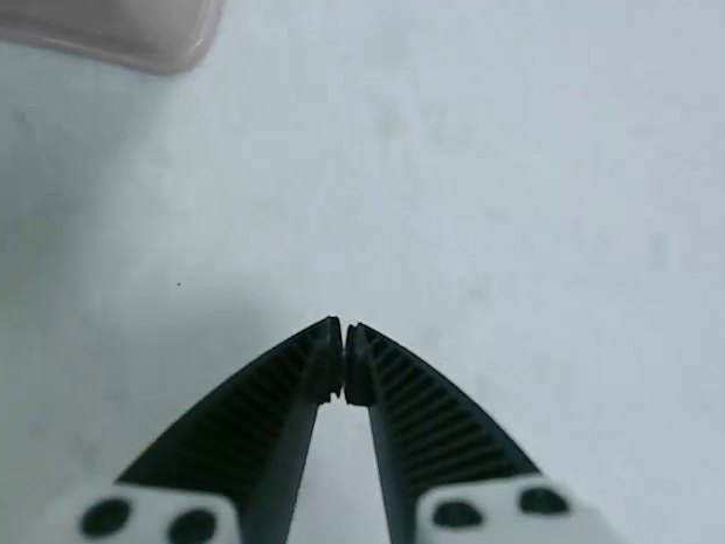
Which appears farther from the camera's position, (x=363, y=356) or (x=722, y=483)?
(x=722, y=483)

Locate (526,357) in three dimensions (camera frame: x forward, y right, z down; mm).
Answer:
(178, 55, 28)

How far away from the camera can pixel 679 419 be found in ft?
0.578

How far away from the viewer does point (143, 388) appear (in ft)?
0.593

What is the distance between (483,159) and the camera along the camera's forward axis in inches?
7.23

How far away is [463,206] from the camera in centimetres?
18.3

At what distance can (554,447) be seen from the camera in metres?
0.177

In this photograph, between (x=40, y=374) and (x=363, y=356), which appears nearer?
(x=363, y=356)

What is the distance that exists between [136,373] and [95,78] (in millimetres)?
106

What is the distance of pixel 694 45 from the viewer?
18.5cm

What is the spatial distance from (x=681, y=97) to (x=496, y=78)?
0.063 metres

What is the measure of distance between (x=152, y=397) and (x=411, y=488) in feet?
0.407

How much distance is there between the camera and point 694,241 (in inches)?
7.08

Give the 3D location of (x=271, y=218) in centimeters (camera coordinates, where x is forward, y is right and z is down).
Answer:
(18.4, -3.2, -1.9)

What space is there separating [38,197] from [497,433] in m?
0.175

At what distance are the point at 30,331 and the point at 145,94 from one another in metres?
0.092

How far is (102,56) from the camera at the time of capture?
187 millimetres

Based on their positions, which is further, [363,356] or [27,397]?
[27,397]

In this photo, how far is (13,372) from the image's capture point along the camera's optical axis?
0.596 feet

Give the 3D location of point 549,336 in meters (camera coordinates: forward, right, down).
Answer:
(0.179, 0.062, 0.021)

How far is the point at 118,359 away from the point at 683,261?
19.4 cm
